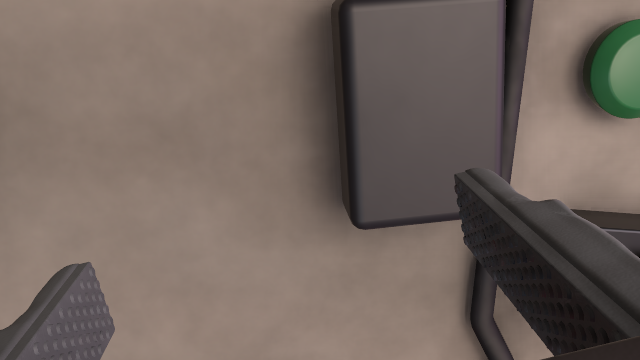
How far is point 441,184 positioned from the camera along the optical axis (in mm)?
340

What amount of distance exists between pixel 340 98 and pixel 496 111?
0.282 ft

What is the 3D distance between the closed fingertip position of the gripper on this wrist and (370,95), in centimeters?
15.7

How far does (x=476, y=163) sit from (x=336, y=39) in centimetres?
10.4

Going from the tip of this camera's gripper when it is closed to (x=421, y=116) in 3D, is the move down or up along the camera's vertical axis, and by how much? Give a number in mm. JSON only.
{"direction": "up", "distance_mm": 57}

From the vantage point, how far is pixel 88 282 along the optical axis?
6.86 inches

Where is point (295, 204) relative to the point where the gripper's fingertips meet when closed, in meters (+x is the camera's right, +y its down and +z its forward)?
(-0.004, -0.007, 0.198)

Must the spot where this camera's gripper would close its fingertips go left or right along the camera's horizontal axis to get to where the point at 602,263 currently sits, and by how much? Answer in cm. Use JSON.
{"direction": "right", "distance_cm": 6.4}

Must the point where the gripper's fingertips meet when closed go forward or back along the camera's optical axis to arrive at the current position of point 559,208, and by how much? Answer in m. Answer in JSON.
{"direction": "back", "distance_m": 0.046}

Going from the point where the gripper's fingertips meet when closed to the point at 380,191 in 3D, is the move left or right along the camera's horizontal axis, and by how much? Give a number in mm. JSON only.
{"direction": "right", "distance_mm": 45}

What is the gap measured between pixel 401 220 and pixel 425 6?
0.12 metres

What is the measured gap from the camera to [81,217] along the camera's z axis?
36.9 cm

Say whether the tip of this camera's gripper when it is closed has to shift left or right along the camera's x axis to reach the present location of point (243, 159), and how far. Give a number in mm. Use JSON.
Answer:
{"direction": "left", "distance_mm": 35}

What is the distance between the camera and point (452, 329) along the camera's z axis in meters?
0.42

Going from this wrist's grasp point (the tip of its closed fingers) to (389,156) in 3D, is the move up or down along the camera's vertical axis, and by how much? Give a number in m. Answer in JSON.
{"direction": "up", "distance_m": 0.035}

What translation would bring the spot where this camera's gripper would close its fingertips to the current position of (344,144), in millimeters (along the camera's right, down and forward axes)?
(25, -42, 155)

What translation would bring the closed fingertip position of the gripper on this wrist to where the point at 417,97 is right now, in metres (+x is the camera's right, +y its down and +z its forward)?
(0.064, -0.066, 0.140)

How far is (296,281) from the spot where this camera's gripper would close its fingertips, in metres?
0.22

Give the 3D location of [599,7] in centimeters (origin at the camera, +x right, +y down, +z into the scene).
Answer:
(16.9, -10.4, 36.6)

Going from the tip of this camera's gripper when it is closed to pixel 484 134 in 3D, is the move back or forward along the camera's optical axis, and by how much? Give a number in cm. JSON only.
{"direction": "forward", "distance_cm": 15.0}
